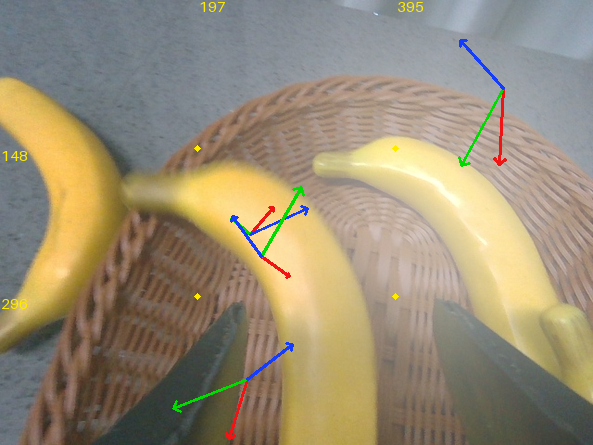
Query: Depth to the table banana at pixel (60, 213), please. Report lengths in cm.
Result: 19.5 centimetres.
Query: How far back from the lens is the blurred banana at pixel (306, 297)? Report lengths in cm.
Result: 13.7 centimetres.
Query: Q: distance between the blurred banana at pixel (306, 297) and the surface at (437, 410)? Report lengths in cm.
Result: 10.9 centimetres.
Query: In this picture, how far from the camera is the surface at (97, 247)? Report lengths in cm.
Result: 19.1 centimetres.
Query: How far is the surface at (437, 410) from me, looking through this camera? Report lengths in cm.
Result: 18.8 centimetres.
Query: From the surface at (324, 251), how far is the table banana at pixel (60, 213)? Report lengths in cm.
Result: 14.6 centimetres.
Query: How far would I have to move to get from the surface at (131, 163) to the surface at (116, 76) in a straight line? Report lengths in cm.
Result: 9.8 centimetres.
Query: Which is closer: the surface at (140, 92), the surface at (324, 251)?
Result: The surface at (324, 251).
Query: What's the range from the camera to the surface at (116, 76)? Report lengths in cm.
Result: 30.5 centimetres.
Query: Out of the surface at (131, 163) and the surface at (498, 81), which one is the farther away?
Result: The surface at (498, 81).
